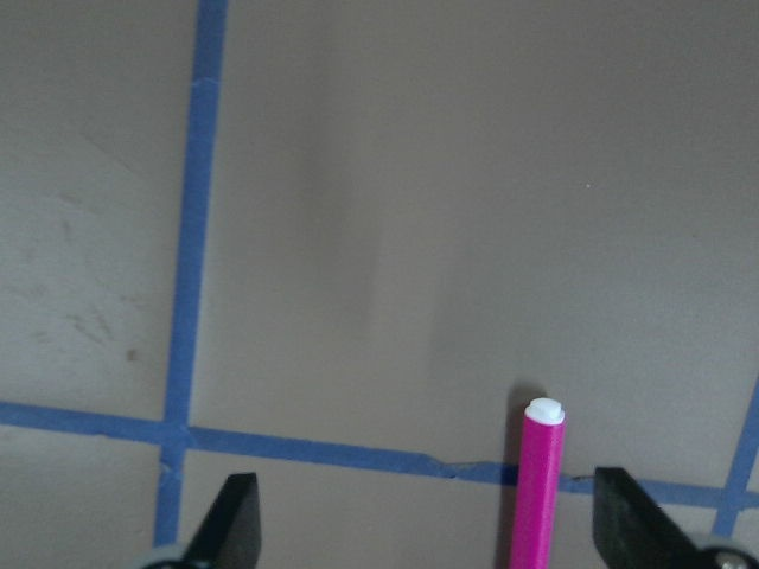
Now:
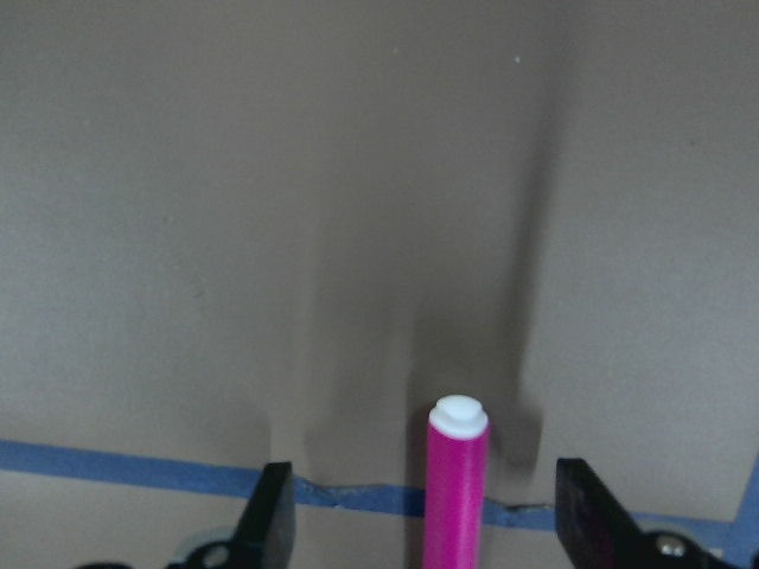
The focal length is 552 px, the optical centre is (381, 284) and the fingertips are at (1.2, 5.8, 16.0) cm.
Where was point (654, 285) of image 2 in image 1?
[670, 324]
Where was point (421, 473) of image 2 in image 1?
[516, 451]
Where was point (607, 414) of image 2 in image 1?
[640, 410]
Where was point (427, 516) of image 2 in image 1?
[519, 486]
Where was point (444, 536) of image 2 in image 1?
[531, 503]
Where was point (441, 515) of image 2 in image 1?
[530, 485]
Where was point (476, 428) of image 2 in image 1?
[559, 419]
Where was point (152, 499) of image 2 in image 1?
[328, 473]
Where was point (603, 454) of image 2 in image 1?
[636, 439]
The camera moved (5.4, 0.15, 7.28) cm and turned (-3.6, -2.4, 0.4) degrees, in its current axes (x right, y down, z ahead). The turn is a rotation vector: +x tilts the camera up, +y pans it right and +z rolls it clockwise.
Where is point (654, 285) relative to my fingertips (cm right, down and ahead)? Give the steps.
In image 1: (670, 324)
Lens distortion: small
Corrected for the turn = (670, 324) rotated by (3.6, 2.4, -0.4) degrees = (700, 288)
Disparity in x = 700 - 654 = 46 px
Pixels from centre = 700 - 381 = 319 px
Depth = (focal length * move right - pixels from centre * move ahead) / disparity = (552 * 5.4 - 319 * 7.28) / 46 = (2980.8 - 2322.32) / 46 = 658.48 / 46 = 14.3 cm
Right of the camera = (x - centre x) * depth / focal length = (654 - 381) * 14.3 / 552 = 7.1 cm
Down from the camera = (y - centre y) * depth / focal length = (285 - 284) * 14.3 / 552 = 0.0 cm
Offset = (right, down, depth) - fingertips = (7.1, 0.0, 14.3) - (1.2, 5.8, 16.0) = (5.9, -5.8, -1.7) cm
Would closing now pinch that exact spot? no
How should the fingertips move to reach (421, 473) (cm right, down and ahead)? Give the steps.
In image 1: (516, 451)
Lens distortion: small
Corrected for the turn = (516, 451) rotated by (3.6, 2.4, -0.4) degrees = (539, 414)
Disparity in x = 539 - 421 = 118 px
Pixels from centre = 539 - 381 = 158 px
Depth = (focal length * move right - pixels from centre * move ahead) / disparity = (552 * 5.4 - 158 * 7.28) / 118 = (2980.8 - 1150.24) / 118 = 1830.56 / 118 = 15.5 cm
Right of the camera = (x - centre x) * depth / focal length = (421 - 381) * 15.5 / 552 = 1.1 cm
Down from the camera = (y - centre y) * depth / focal length = (473 - 284) * 15.5 / 552 = 5.3 cm
Offset = (right, down, depth) - fingertips = (1.1, 5.3, 15.5) - (1.2, 5.8, 16.0) = (-0.1, -0.5, -0.5) cm
Would closing now pinch that exact spot? yes
